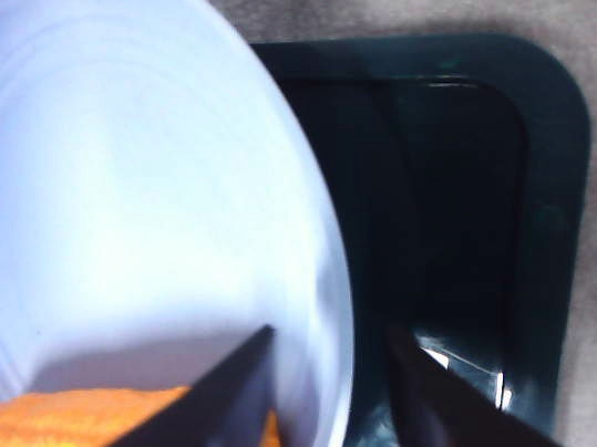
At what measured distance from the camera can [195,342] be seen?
6.37 inches

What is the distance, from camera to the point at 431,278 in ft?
0.424

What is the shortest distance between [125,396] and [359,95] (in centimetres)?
10.4

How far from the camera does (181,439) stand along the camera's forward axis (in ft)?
0.246

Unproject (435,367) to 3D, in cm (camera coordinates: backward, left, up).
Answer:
(-9.5, -2.6, -2.8)

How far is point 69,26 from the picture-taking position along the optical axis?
0.523 feet

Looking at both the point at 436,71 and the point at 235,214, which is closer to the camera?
the point at 436,71

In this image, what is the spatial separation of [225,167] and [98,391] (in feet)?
0.249

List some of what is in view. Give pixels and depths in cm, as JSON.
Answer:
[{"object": "corn", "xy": [76, 438], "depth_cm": 13.7}]

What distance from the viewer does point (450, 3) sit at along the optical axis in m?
0.119

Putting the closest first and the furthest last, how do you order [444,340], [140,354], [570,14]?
[570,14], [444,340], [140,354]

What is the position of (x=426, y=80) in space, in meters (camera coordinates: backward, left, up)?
(-0.119, -0.031, 0.035)

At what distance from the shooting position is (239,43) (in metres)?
0.114

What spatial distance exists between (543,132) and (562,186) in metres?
0.013

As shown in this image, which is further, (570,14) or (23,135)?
(23,135)

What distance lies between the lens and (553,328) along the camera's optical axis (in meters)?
0.116

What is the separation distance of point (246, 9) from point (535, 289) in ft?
0.358

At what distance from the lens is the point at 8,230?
0.661 feet
